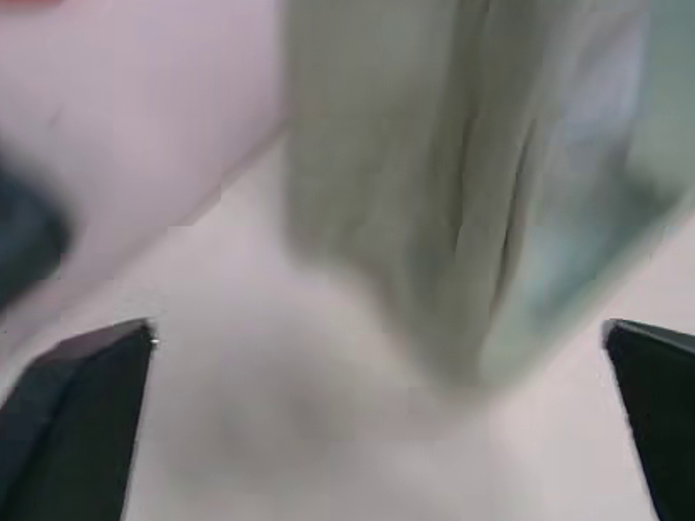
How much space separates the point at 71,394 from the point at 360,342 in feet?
0.530

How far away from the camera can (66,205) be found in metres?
0.286

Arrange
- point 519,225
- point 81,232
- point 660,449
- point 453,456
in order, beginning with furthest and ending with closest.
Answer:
1. point 81,232
2. point 453,456
3. point 519,225
4. point 660,449

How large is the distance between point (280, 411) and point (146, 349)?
0.116 m

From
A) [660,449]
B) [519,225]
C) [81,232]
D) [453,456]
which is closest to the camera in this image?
[660,449]

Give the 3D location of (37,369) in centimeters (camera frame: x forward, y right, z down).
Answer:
(7.5, -3.6, 1.3)

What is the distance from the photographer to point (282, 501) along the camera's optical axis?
7.58 inches

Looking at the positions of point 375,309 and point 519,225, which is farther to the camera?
point 375,309

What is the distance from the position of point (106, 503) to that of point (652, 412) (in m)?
0.076

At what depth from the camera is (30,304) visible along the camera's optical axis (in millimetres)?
255

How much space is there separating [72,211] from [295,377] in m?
0.134

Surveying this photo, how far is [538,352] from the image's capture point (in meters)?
0.215

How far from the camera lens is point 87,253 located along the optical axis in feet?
0.879

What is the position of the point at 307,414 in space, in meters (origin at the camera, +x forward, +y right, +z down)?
(0.211, -0.013, 0.050)

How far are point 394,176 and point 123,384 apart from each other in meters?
0.115

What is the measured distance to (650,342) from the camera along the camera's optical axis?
0.314 feet

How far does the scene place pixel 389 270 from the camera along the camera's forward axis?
0.222 meters

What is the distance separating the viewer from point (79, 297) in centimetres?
25.4

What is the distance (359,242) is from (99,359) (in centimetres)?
14.6

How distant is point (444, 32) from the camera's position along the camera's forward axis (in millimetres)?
147

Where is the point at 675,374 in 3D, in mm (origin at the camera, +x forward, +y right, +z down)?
(88, 44, 15)

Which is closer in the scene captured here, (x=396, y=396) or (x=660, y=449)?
(x=660, y=449)
